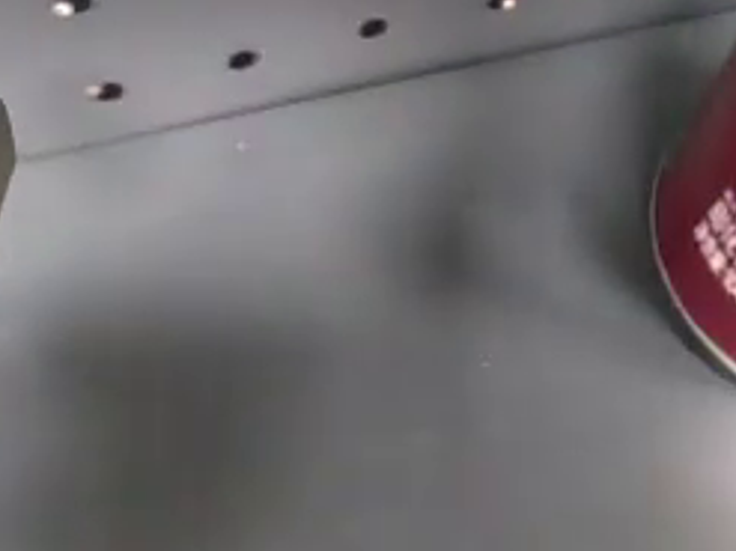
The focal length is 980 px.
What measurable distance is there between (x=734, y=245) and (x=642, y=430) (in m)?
0.036

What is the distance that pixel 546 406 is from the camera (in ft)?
0.553

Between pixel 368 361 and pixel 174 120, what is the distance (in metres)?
0.059

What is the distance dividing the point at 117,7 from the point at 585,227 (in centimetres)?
9.2

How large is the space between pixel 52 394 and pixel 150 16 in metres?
0.066

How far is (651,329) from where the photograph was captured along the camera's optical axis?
17.5cm

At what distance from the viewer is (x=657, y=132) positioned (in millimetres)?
191

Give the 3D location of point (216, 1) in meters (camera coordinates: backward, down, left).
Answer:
(-0.158, -0.046, 0.025)

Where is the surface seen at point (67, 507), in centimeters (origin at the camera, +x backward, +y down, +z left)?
(-15.6, 3.7, 4.8)

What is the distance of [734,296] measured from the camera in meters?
0.158

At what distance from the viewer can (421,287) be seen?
17.6 cm

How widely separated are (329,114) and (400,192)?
0.85 inches

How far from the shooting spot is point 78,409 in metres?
0.164

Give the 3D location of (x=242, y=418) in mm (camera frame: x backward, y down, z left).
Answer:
(-164, 24, 21)

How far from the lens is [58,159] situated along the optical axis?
0.182m

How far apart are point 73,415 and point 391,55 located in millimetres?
88

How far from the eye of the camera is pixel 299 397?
166 mm

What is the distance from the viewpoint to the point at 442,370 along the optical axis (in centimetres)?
17.0
